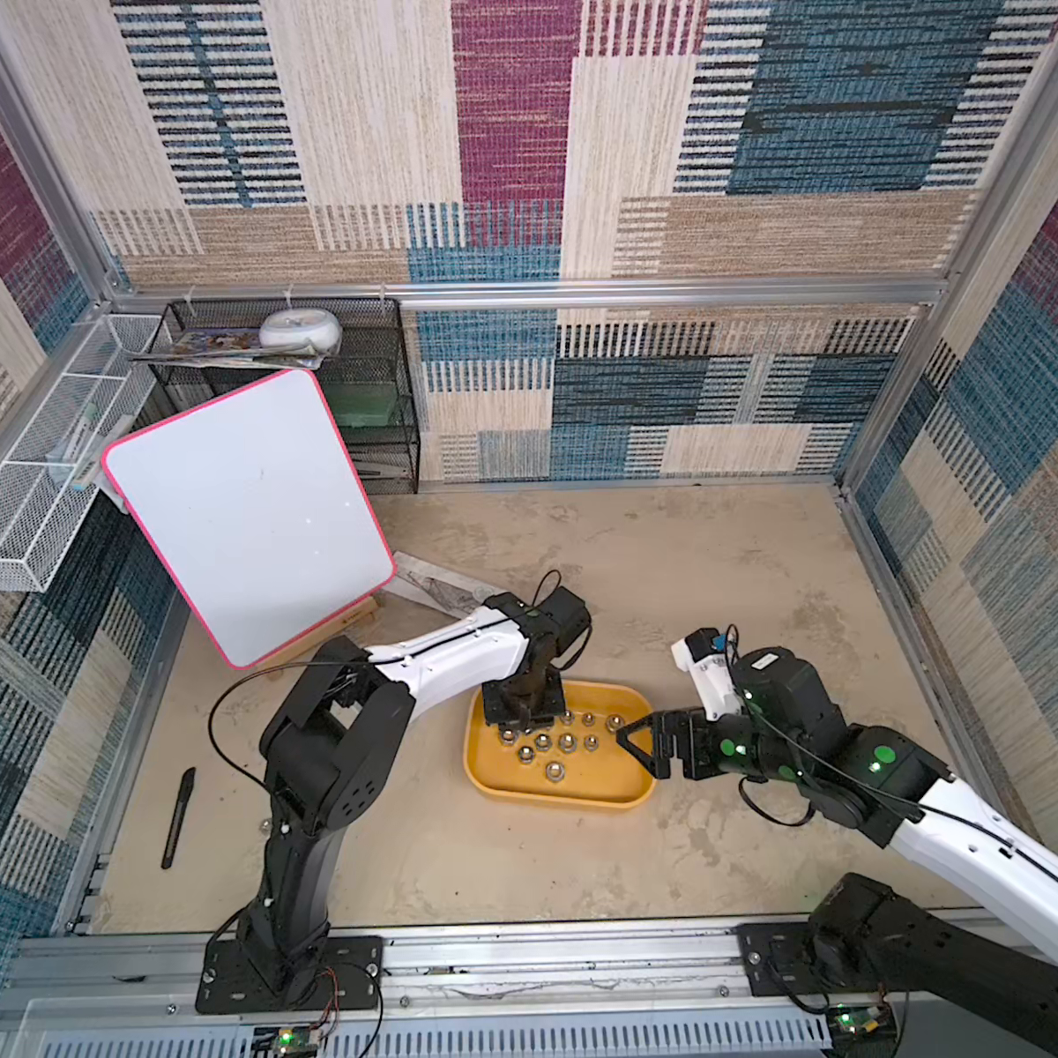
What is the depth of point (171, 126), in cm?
79.1
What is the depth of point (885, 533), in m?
1.17
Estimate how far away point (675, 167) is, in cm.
84.1
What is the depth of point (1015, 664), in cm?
87.6
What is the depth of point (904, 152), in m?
0.83
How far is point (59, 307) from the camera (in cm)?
86.5
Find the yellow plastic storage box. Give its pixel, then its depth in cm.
(577, 759), 90.5 cm
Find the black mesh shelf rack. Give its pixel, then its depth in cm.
(206, 358), 80.7 cm
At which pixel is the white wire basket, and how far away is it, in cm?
(15, 536), 71.4 cm
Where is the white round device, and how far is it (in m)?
(317, 332), 0.895 m
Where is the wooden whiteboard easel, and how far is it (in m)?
(369, 607), 1.007 m
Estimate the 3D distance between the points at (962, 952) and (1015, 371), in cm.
69.5
